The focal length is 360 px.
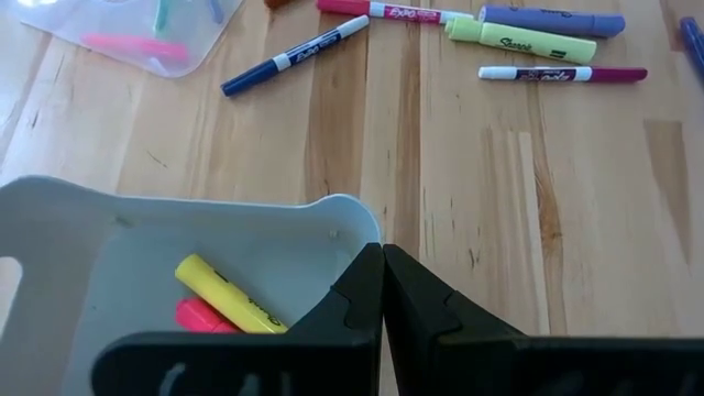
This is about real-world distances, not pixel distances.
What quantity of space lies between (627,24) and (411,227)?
276 mm

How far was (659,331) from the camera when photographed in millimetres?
236

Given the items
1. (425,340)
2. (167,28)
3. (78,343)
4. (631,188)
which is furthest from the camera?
(167,28)

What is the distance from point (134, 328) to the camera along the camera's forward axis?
8.89 inches

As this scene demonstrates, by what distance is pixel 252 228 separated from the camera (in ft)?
0.78

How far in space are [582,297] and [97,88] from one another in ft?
1.30

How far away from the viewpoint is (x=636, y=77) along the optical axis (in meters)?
0.29

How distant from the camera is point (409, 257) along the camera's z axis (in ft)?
0.31

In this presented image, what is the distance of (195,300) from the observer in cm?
22.1

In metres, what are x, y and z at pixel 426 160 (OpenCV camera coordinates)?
(0.054, -0.031, 0.271)

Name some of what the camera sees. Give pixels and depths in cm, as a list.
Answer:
- grey bin [66,238]: 21.2 cm
- yellow marker [224,295]: 21.8 cm

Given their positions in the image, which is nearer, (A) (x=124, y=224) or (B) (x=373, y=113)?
(A) (x=124, y=224)

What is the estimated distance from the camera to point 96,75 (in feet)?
0.94

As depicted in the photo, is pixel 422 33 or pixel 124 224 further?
pixel 422 33

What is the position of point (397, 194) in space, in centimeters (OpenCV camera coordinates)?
(3.1, -0.5, 26.1)

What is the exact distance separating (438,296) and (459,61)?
27.5 centimetres

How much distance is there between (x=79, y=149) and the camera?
26.6cm

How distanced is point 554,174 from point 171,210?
270mm
